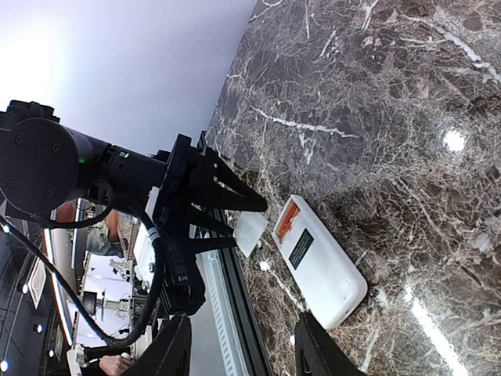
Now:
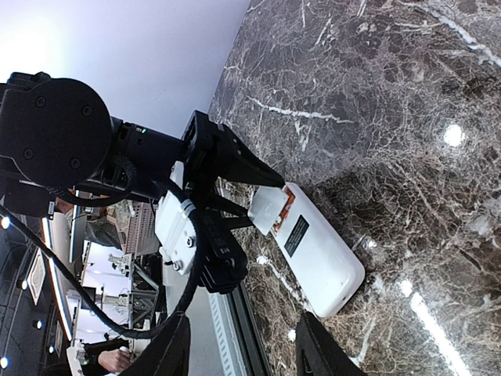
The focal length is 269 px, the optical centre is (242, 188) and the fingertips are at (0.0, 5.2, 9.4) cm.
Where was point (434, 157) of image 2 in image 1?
[437, 174]
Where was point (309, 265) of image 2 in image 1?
[313, 278]
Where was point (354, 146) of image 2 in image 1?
[358, 161]
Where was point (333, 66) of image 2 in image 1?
[337, 80]
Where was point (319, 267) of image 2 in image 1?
[323, 281]
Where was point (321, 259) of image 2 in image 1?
[325, 273]
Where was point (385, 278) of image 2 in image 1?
[388, 291]
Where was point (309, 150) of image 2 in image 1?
[314, 163]
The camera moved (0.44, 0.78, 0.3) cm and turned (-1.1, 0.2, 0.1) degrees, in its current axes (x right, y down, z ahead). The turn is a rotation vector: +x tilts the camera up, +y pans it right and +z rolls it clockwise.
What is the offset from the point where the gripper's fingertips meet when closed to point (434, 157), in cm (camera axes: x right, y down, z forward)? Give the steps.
Same point in image 1: (437, 174)
Lens distortion: too large to triangulate
Depth ~ 13.8 cm
Right of the camera ~ 11.9 cm
Down from the camera ~ -2.0 cm
From the fingertips = (right, down, depth) - fingertips = (11.9, -2.0, 13.8) - (0.0, 5.2, 9.4) = (11.9, -7.2, 4.4) cm
Between the fingers? no
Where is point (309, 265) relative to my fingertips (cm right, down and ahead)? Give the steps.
Same point in image 1: (313, 278)
Lens distortion: small
With the camera's turn undone = (313, 278) rotated by (1.1, -0.2, -0.1) degrees = (312, 272)
Shift in y = 272 - 265 = 7 px, too small to triangulate
Depth ~ 20.6 cm
Right of the camera ~ 5.4 cm
Down from the camera ~ 6.1 cm
From the fingertips = (right, down, depth) - fingertips = (5.4, 6.1, 20.6) - (0.0, 5.2, 9.4) = (5.4, 0.9, 11.2) cm
Between the fingers? no
